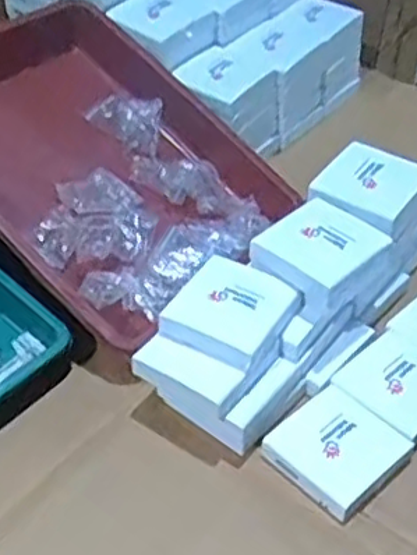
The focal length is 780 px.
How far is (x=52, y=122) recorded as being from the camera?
781 mm

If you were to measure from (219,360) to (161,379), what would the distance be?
49 mm

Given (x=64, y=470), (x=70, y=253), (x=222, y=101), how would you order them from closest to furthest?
(x=64, y=470) < (x=70, y=253) < (x=222, y=101)

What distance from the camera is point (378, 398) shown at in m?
0.63

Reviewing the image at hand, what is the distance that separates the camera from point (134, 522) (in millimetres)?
588

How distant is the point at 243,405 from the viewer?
0.59 m

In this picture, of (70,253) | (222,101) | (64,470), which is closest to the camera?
(64,470)

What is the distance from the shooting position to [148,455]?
0.61 m

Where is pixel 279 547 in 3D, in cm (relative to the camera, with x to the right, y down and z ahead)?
(5.2, 19.9, 56.0)

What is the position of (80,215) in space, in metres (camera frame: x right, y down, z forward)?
(-0.119, -0.057, 0.730)

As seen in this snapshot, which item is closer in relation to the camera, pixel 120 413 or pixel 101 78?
pixel 120 413

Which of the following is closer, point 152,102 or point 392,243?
point 392,243

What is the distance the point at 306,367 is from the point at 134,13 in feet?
1.39

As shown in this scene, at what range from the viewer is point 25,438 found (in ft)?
2.05

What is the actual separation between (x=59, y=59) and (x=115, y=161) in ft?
0.42

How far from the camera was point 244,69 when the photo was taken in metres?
0.83

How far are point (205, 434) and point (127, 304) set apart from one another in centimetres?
15.7

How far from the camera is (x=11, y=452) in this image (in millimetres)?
617

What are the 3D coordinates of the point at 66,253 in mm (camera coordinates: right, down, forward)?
(-130, -22, 714)

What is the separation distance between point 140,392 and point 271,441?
0.12 m

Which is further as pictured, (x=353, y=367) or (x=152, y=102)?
(x=152, y=102)

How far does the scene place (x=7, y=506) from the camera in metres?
0.59

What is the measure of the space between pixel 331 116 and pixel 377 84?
0.08 meters
